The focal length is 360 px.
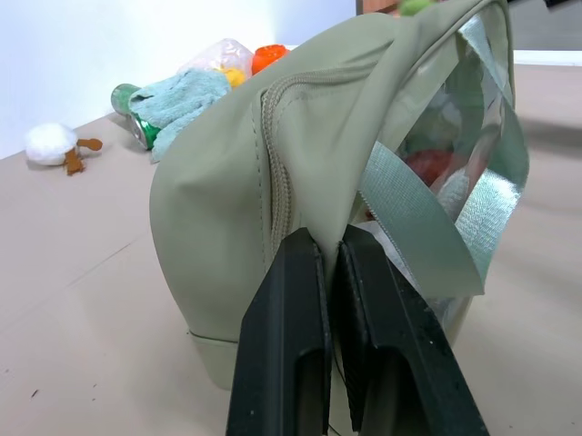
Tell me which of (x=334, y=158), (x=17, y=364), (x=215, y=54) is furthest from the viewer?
(x=215, y=54)

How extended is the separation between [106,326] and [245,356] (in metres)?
0.227

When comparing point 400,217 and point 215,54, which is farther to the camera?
point 215,54

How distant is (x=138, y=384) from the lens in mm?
208

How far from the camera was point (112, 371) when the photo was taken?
21.7cm

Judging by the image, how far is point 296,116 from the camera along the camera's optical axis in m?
0.101

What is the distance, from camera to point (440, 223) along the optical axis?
0.378 feet

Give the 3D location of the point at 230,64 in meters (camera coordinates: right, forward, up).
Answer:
(-0.097, 0.566, 0.246)

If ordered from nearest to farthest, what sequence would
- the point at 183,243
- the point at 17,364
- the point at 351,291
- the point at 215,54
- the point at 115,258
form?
1. the point at 351,291
2. the point at 183,243
3. the point at 17,364
4. the point at 115,258
5. the point at 215,54

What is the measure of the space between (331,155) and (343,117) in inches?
0.71

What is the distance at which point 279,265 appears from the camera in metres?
0.072

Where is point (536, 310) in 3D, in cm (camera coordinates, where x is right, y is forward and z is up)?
(14.5, 20.9, -5.5)

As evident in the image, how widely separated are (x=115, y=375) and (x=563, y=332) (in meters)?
0.260

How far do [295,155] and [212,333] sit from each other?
8.1 centimetres

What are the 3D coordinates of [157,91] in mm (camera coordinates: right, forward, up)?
(-185, 491, 176)

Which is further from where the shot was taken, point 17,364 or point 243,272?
point 17,364

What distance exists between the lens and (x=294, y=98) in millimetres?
104

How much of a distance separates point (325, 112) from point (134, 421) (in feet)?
0.627

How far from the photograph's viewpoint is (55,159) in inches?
18.59

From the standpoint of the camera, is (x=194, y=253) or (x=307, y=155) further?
(x=194, y=253)

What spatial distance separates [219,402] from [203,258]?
0.371 feet

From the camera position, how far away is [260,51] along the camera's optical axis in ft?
2.214

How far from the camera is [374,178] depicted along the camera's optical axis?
0.334 feet
